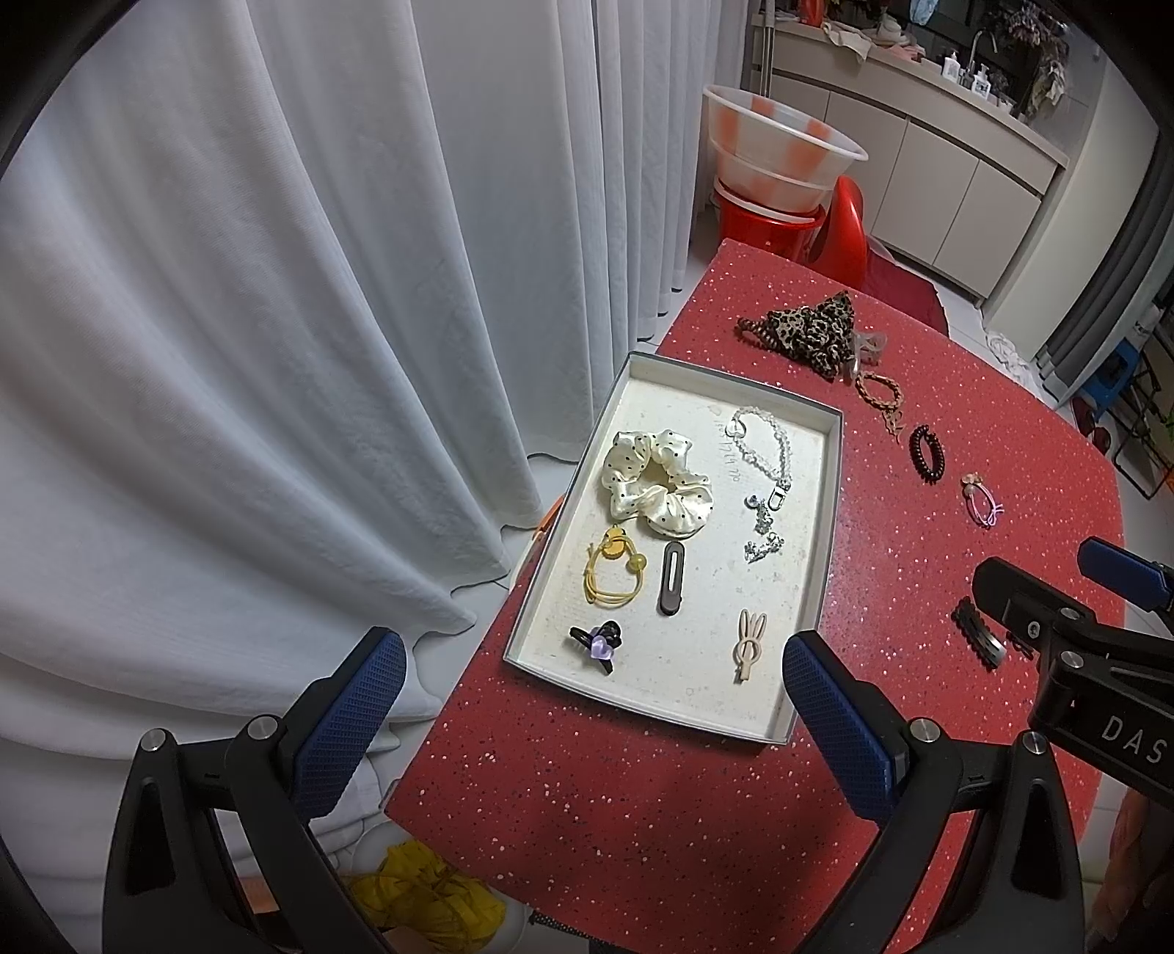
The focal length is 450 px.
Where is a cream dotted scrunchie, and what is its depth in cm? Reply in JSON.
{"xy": [657, 481], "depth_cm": 36.7}
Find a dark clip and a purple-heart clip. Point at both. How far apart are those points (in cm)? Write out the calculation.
Dark clip: at (671, 576), depth ≈ 34.2 cm
Purple-heart clip: at (598, 642), depth ≈ 30.6 cm
Offset across the image ≈ 6.9 cm
Depth offset = 34.2 - 30.6 = 3.6 cm
Distance = √(offset across the image² + depth offset²) = √(6.9² + 3.6²) = 7.8 cm
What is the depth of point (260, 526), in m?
0.340
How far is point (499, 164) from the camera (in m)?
0.400
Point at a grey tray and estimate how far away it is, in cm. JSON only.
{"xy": [821, 558], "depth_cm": 32.5}
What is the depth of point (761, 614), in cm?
32.7
